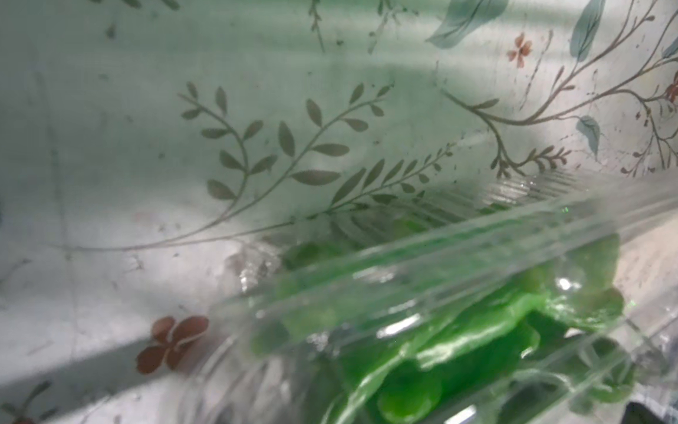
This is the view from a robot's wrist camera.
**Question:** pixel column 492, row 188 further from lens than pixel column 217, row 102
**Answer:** yes

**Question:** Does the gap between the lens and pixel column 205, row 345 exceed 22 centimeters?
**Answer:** no

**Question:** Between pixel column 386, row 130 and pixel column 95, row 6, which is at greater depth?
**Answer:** Looks like pixel column 386, row 130.

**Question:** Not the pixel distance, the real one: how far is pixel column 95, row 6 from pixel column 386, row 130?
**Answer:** About 6.8 centimeters.

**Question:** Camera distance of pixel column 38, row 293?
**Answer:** About 9.7 centimeters from the camera.

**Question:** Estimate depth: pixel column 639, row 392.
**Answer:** It's roughly 15.4 centimeters from the lens.

